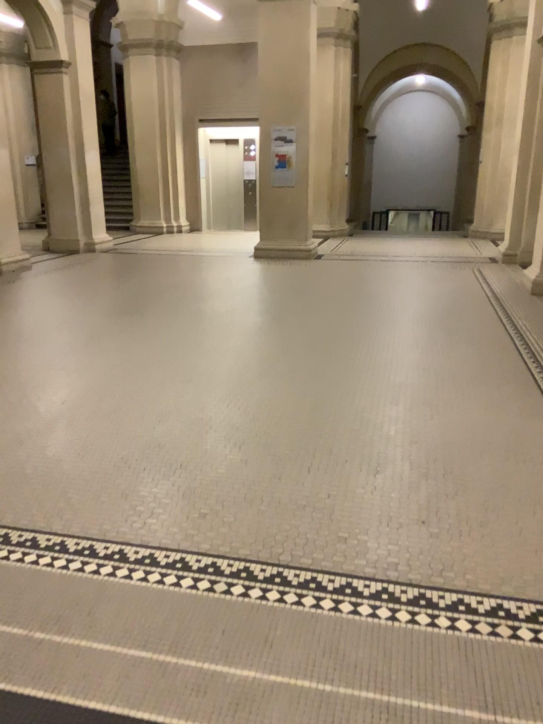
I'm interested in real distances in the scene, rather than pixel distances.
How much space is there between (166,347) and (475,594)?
3318 millimetres

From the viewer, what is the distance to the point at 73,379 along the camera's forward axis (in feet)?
13.6

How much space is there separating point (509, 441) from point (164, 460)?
1.84 m

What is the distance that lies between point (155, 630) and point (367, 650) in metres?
0.66

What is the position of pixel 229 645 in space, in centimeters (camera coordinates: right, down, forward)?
(-13, 89, 183)

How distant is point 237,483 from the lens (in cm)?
278

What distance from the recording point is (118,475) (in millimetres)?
2869

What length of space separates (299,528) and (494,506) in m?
0.87

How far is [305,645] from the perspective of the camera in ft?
6.01

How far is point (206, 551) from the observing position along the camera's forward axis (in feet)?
7.50

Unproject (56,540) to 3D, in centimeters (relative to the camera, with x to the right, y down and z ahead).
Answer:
(-85, 74, 237)

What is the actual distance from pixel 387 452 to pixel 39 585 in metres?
1.76

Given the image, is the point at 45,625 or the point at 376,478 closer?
the point at 45,625

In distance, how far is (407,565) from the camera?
7.23 ft

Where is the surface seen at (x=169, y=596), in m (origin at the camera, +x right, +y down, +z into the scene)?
(-0.34, 0.83, 2.04)

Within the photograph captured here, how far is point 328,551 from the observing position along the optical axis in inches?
90.2

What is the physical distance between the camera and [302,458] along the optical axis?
303cm

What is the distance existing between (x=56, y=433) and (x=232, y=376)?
131 cm

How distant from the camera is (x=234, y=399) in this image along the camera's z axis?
381 centimetres

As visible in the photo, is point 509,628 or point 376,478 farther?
point 376,478
